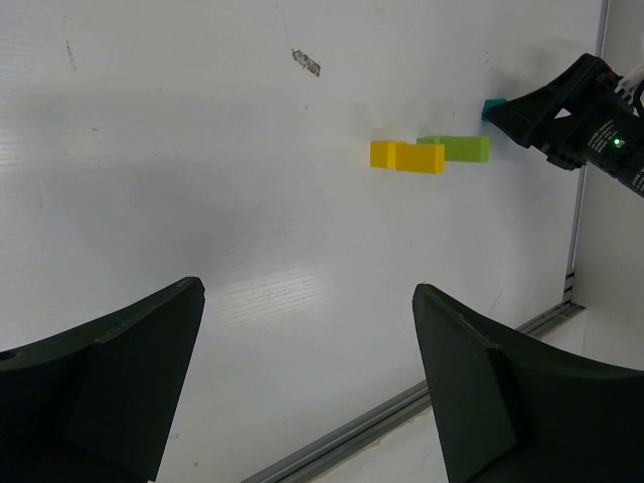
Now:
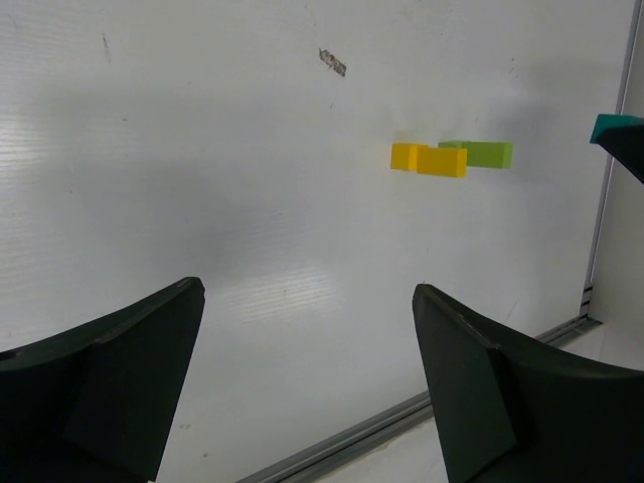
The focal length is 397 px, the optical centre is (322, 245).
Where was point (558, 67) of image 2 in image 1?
[531, 59]
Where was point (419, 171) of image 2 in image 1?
[398, 168]
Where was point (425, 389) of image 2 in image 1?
[415, 384]
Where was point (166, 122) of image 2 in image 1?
[139, 129]
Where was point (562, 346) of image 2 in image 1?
[548, 334]
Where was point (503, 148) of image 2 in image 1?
[480, 142]
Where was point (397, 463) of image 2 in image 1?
[391, 458]
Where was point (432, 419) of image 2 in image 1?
[426, 415]
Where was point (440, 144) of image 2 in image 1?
[418, 140]
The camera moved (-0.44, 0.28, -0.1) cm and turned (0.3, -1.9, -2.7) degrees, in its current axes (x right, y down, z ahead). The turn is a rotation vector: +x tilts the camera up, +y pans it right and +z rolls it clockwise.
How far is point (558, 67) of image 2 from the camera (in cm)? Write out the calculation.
Match in image 1: (531, 59)
Lens distortion: small
Corrected for the turn = (531, 59) rotated by (-0.3, 1.9, 2.7) degrees = (556, 69)
Disparity in x = 556 − 558 = -2 px, too small to triangulate
Depth ≈ 52.2 cm
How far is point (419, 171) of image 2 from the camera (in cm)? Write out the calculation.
Match in image 1: (398, 168)
Lens distortion: small
Corrected for the turn = (398, 168) rotated by (-0.3, 1.9, 2.7) degrees = (415, 174)
Disparity in x = 415 − 419 = -4 px, too small to triangulate
Depth ≈ 38.2 cm
